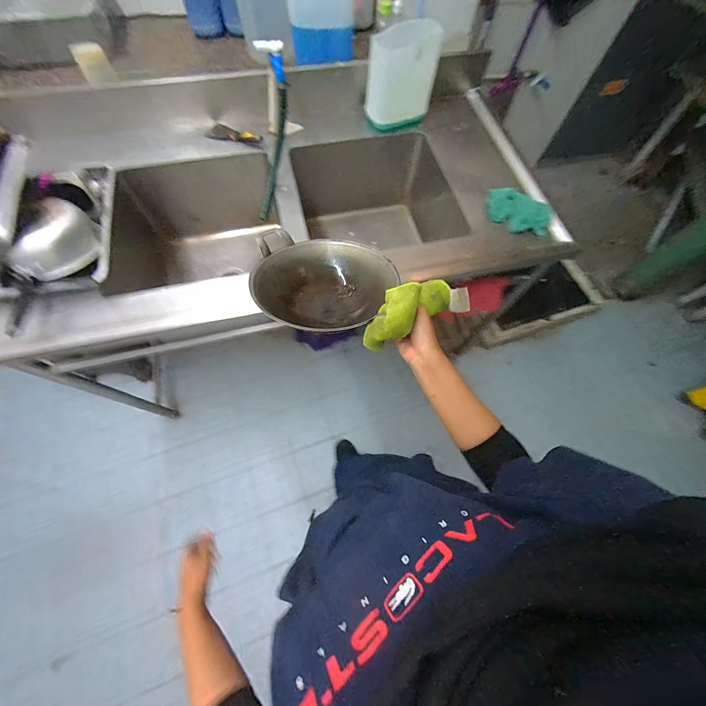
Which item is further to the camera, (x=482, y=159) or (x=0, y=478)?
(x=0, y=478)

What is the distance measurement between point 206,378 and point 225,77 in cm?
114.2

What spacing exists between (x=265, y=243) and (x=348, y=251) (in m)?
0.173

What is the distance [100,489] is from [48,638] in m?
0.513

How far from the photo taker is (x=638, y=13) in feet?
4.894

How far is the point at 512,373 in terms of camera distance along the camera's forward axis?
5.290 feet

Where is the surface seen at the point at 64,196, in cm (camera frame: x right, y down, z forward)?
(-70.1, -38.0, 73.4)

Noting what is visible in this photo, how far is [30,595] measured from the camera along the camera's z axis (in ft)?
3.790

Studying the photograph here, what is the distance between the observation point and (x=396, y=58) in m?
0.863

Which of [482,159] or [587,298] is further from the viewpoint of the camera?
[587,298]

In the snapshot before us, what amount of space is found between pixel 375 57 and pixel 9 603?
7.414ft

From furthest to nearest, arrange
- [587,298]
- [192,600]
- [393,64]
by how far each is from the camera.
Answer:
[587,298] → [393,64] → [192,600]

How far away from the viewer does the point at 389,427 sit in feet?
4.686

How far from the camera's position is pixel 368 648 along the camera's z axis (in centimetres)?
20.9

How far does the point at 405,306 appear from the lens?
16.60 inches

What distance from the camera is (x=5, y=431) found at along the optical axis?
1.345 metres

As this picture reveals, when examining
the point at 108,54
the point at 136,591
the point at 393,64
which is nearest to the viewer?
the point at 393,64

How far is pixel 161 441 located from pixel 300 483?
68.5cm

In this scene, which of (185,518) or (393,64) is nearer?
(393,64)

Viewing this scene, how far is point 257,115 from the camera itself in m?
0.959

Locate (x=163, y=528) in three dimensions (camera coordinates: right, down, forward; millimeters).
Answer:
(-834, 773, 1330)

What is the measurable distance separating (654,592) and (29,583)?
6.229 ft

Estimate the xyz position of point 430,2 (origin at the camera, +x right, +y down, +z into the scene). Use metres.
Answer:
(0.308, -1.397, 1.202)
